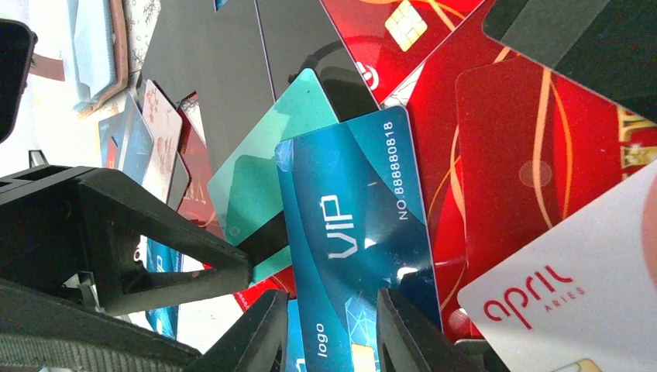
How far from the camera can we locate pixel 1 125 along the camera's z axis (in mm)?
109

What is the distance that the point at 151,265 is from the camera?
0.231m

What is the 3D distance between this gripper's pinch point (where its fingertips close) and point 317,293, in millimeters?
20

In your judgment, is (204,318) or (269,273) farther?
(204,318)

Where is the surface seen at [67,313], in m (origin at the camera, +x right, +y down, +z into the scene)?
(-0.067, 0.032, 0.084)

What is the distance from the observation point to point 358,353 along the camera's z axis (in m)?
0.105

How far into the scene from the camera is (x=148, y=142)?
0.209 metres

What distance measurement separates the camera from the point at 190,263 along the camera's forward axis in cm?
18.9

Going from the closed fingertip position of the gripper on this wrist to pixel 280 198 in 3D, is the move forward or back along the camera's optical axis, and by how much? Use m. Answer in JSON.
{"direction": "forward", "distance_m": 0.030}

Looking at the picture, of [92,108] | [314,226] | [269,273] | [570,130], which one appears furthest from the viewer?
[92,108]

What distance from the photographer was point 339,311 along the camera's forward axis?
10.8 cm

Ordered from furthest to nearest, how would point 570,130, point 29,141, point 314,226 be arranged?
1. point 29,141
2. point 314,226
3. point 570,130

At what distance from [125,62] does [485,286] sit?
0.255m

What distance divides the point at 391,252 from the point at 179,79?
148 mm

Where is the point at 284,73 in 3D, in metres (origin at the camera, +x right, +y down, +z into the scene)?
(-0.016, -0.042, 0.119)

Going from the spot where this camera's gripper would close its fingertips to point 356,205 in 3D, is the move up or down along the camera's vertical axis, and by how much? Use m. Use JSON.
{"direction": "up", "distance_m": 0.029}

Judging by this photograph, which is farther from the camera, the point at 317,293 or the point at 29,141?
the point at 29,141

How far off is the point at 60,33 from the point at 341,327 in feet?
1.433

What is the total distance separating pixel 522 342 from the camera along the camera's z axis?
73 mm

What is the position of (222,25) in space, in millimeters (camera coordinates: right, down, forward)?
(-47, -71, 143)

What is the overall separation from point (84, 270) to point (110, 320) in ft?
0.246

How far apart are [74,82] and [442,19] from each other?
326mm

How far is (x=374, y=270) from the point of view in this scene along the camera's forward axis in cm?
9.9

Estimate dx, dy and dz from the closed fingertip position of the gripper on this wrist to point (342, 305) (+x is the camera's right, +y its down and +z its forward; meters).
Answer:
(0.002, 0.004, 0.012)

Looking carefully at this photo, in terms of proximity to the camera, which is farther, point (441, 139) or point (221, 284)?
point (221, 284)

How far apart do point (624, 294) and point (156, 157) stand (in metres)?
0.220

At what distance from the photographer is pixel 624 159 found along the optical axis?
6.0 centimetres
